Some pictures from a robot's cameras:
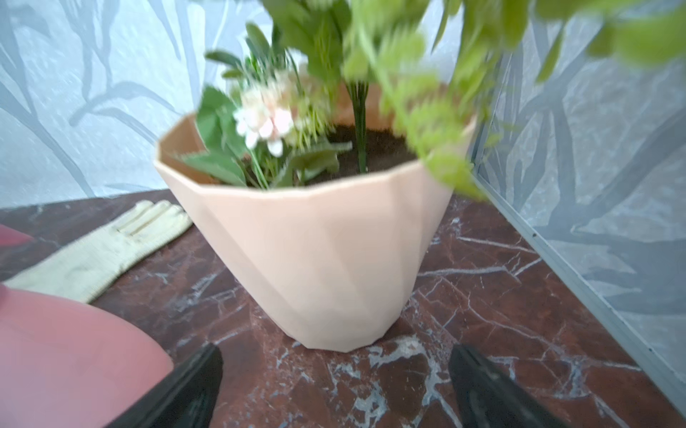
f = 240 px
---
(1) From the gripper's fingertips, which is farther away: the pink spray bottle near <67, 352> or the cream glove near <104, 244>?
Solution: cream glove
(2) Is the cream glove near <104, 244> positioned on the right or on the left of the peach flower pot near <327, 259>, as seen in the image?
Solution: left
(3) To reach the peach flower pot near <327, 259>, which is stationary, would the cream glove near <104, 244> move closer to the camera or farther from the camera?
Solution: closer
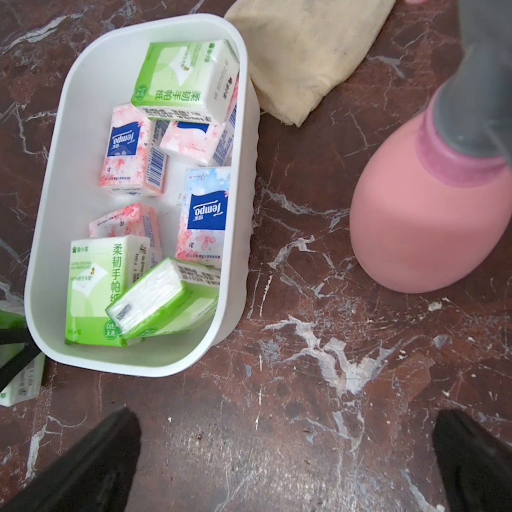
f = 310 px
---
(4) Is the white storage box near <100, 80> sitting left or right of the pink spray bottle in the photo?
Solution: left
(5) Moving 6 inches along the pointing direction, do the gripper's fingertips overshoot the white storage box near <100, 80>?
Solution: No.
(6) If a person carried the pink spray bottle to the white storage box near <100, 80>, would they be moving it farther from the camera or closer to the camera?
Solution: farther
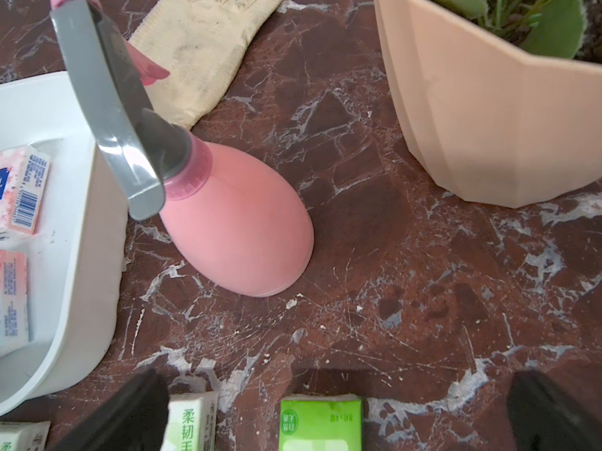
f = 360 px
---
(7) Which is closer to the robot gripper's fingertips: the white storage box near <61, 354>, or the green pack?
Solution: green pack
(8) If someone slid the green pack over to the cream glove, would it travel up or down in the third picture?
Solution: up
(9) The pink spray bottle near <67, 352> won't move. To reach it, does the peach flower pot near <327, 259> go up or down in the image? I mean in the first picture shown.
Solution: down
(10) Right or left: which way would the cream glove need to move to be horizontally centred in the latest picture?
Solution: right
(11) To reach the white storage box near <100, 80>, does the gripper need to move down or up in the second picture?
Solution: up
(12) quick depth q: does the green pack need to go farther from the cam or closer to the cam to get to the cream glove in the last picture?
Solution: farther
